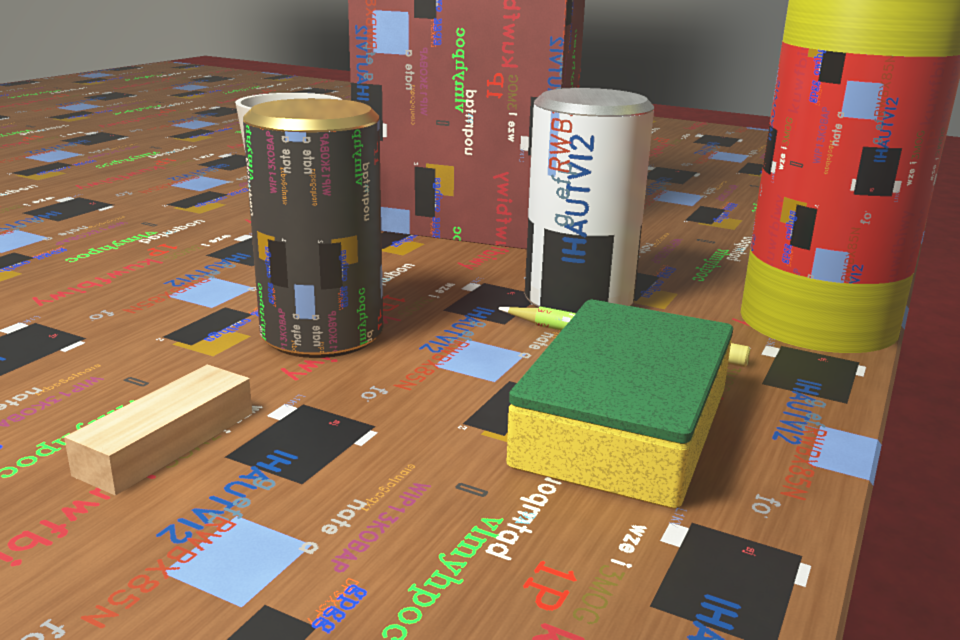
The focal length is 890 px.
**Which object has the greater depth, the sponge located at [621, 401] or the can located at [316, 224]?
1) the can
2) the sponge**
1

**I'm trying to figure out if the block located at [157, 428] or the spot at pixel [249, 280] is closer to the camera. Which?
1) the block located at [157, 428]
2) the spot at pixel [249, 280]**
1

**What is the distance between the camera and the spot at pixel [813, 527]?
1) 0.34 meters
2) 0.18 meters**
1

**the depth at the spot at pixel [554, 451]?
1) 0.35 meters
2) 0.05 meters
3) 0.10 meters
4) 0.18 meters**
1

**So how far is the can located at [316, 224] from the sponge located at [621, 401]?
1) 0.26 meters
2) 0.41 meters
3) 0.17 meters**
3

